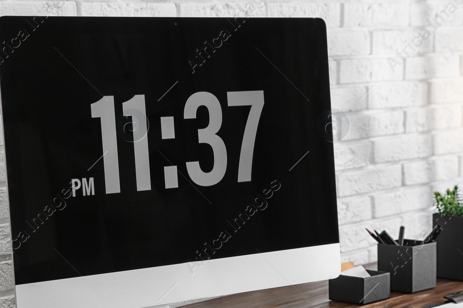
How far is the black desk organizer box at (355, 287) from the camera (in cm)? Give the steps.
Opposite edges: (328, 285), (390, 286)
Real size ≈ 12.5 cm
Apparent size = √((390 - 328)² + (286 - 285)²) = 62 px
Focal length ≈ 790 px
Depth = focal length · real size / apparent size = 790 · 12.5 / 62 = 159.3 cm
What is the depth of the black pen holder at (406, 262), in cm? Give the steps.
Opposite edges: (377, 266), (436, 266)
Real size ≈ 12.7 cm
Apparent size = 436 - 377 = 59 px
Depth = focal length · real size / apparent size = 790 · 12.7 / 59 = 170.1 cm
